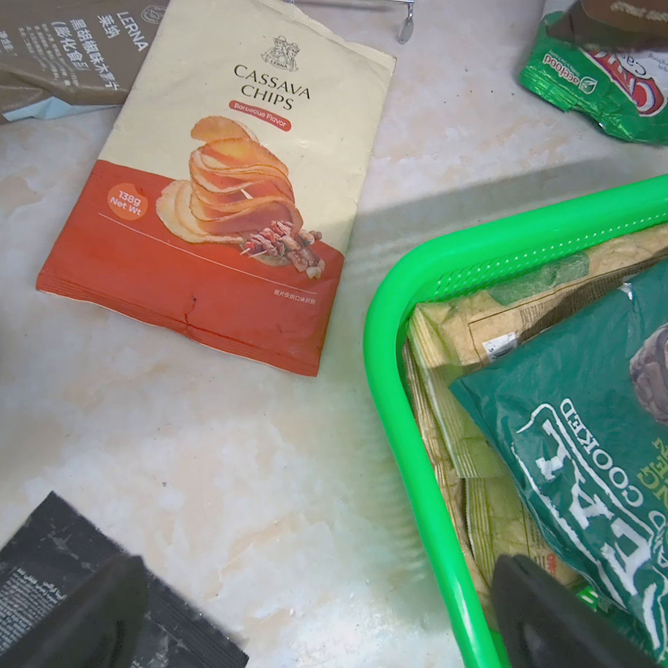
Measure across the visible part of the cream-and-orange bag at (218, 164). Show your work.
Actual size ≈ 18.7 cm
Endpoints: (113, 129), (355, 210)
Apparent size = √((355 − 113)² + (210 − 129)²) = 255 px
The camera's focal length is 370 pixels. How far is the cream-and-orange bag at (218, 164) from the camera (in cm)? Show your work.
Distance = focal length × actual size ÷ apparent size = 370 × 18.7 ÷ 255 = 27.1 cm
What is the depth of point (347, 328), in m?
0.287
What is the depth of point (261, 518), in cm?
25.0
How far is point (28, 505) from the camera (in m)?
0.231
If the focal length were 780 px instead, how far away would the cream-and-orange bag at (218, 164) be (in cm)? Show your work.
Distance = focal length × actual size ÷ apparent size = 780 × 18.7 ÷ 255 = 57.2 cm
